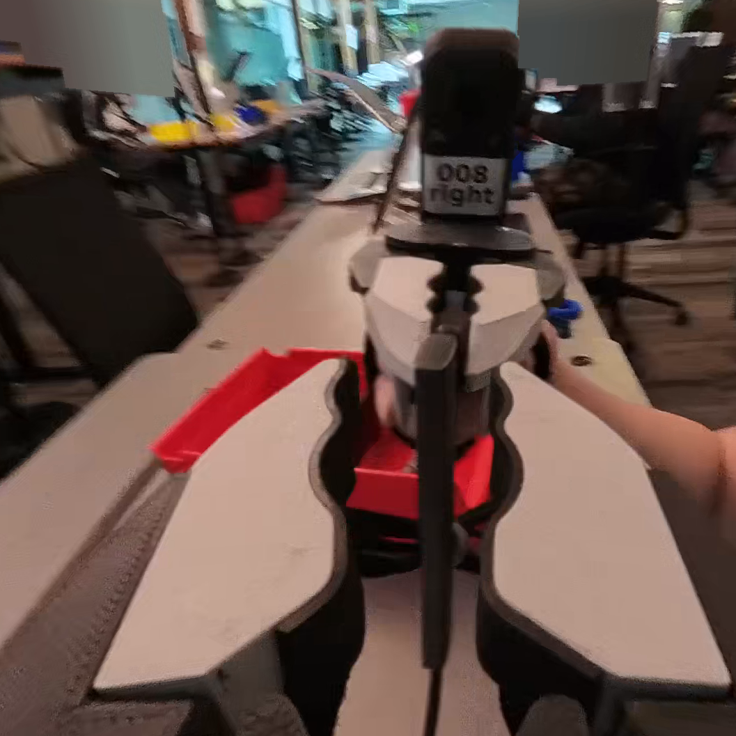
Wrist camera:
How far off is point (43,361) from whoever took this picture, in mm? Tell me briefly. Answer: Somewhere near 2890 mm.
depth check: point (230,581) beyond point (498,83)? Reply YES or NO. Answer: NO
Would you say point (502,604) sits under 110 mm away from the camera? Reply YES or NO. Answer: YES
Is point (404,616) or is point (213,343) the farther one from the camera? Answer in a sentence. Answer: Point (213,343) is deeper.
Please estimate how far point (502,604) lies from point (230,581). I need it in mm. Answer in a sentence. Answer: It's about 36 mm.
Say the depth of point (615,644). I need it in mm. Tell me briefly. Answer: Approximately 62 mm.
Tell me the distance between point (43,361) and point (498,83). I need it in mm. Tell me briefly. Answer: Somewhere around 3089 mm.
